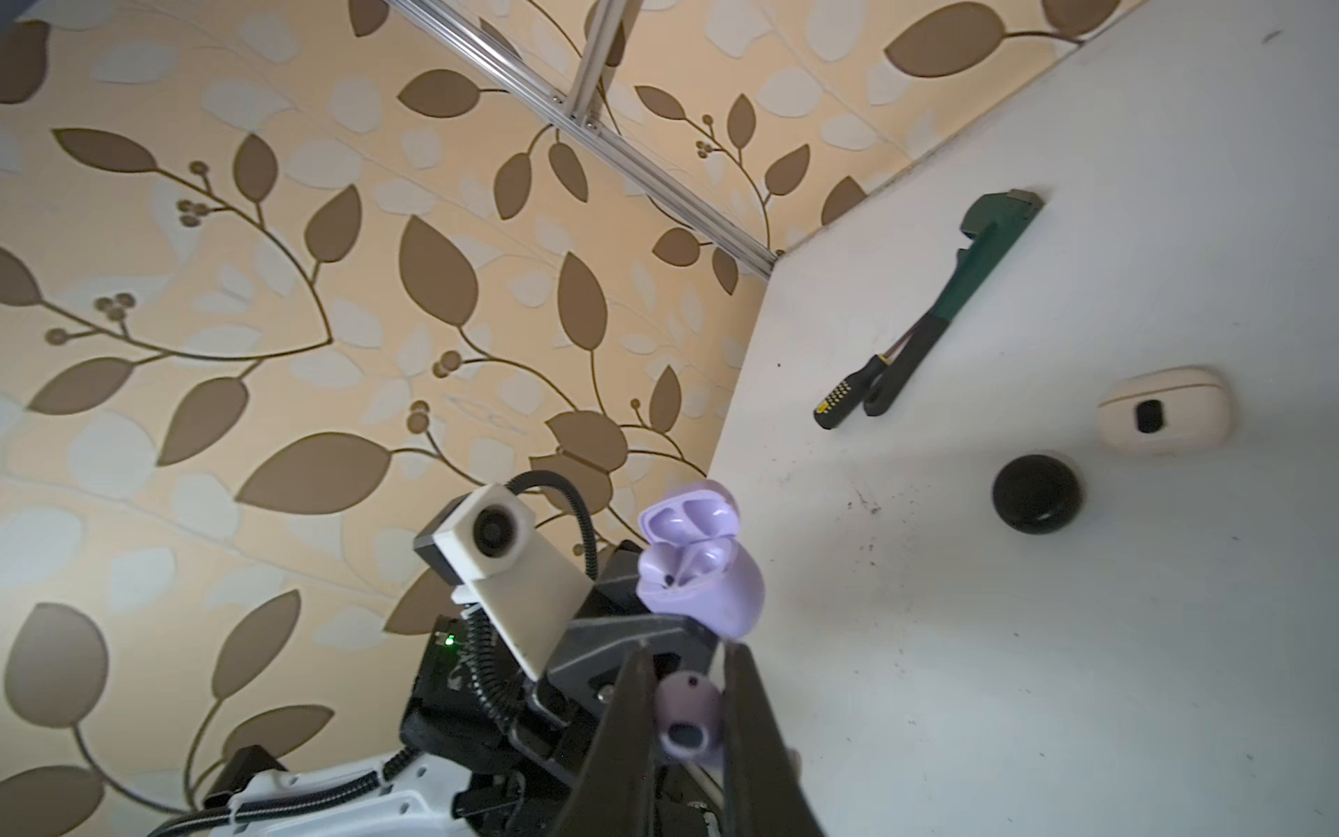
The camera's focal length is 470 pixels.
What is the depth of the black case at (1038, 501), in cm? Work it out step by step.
Real size ~ 4.8 cm
Edge pixels: (1038, 454), (1038, 534)
Size in pixels = 534 - 454 = 80 px
Distance from the camera = focal length * real size / size in pixels = 470 * 4.8 / 80 = 28.2 cm
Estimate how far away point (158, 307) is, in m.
0.535
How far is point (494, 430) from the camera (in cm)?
67.6
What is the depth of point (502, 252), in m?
0.718
